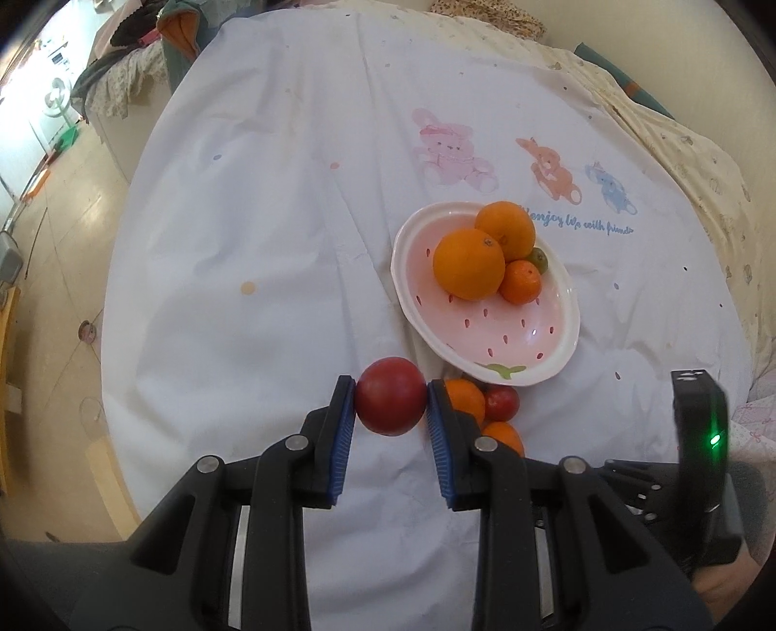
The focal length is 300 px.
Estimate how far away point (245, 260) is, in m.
0.209
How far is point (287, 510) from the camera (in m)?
0.052
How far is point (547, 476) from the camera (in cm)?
6.2
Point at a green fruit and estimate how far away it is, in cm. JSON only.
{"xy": [537, 257], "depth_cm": 27.1}
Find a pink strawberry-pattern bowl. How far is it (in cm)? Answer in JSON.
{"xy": [497, 340], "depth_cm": 25.7}
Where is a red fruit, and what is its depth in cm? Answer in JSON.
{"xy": [392, 395], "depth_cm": 10.5}
